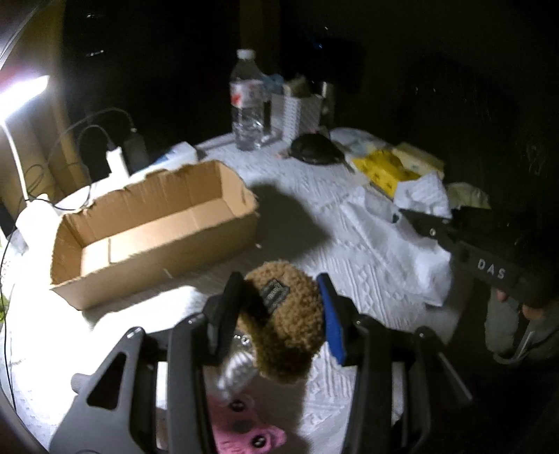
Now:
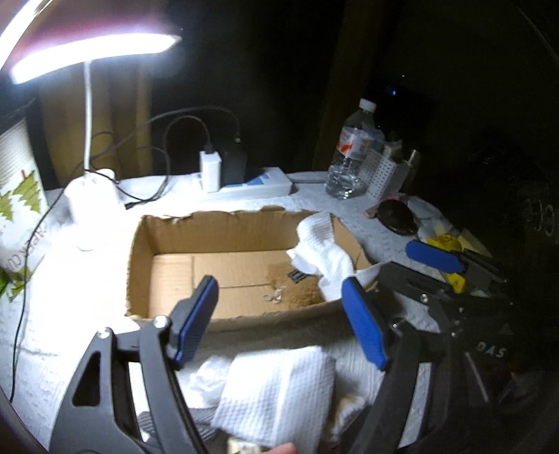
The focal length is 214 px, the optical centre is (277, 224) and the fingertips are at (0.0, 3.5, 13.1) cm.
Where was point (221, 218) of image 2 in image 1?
[116, 196]
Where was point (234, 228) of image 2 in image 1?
[131, 201]
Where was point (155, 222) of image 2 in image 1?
[73, 218]
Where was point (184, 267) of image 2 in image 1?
[103, 249]
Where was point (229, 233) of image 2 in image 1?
[129, 207]
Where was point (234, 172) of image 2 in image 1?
[139, 158]
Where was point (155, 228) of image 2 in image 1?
[74, 223]
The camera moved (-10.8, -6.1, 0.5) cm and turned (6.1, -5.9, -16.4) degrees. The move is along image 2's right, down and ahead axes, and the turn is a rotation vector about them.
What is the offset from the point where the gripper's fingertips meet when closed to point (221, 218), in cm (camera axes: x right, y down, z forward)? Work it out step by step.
In image 1: (116, 196)
Lens distortion: too large to triangulate
Estimated depth ≈ 24.3 cm
Right of the camera ≈ -6.5 cm
Down from the camera ≈ -0.8 cm
Offset = (right, down, depth) - fingertips = (-6.5, -0.8, 24.3) - (0.0, 3.5, 13.1) = (-6.5, -4.3, 11.2) cm
Between the fingers? no
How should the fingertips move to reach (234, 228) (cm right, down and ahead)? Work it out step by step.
In image 1: (131, 201)
Lens distortion: too large to triangulate
Estimated depth ≈ 25.8 cm
Right of the camera = (x - centre x) × depth / focal length = (234 - 277) × 25.8 / 214 = -5.2 cm
Down from the camera = (y - centre y) × depth / focal length = (228 - 224) × 25.8 / 214 = 0.5 cm
Offset = (right, down, depth) - fingertips = (-5.2, 0.5, 25.8) - (0.0, 3.5, 13.1) = (-5.2, -3.0, 12.7) cm
Between the fingers? no
